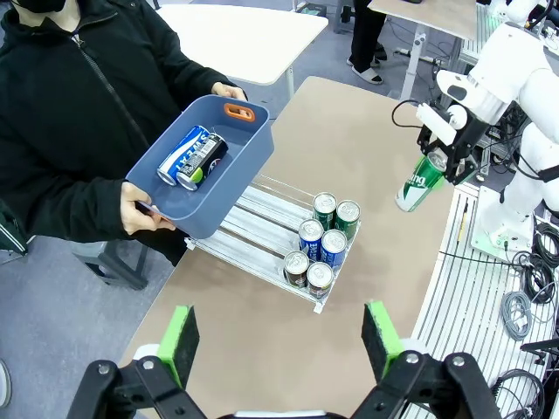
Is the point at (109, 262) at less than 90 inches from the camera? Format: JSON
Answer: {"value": true}
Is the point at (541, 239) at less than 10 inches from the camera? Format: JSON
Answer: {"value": false}
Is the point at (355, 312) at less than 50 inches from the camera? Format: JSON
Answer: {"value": true}
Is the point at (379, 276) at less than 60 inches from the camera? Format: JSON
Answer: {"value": true}
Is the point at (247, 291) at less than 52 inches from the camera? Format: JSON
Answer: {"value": true}
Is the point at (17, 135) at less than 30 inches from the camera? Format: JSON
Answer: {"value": true}
